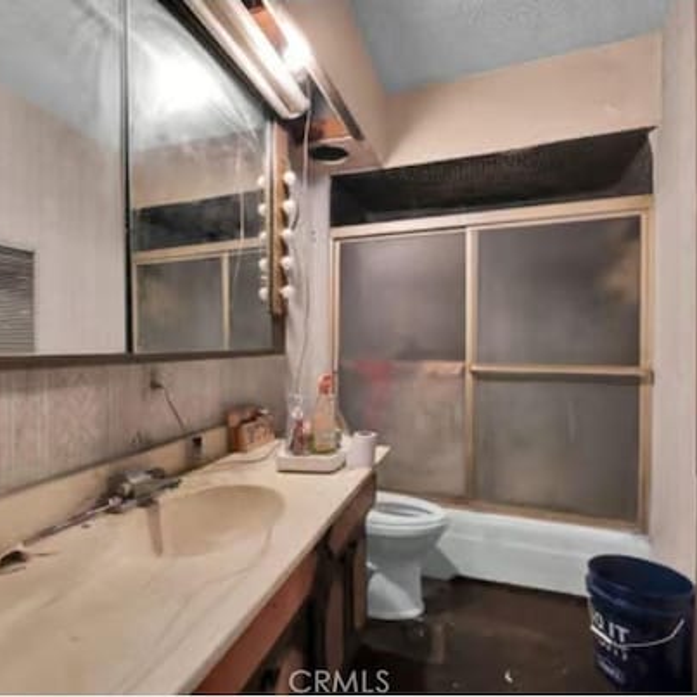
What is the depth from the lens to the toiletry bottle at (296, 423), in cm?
142.0
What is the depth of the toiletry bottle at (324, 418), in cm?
139.4
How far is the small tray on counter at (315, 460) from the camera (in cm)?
129.5
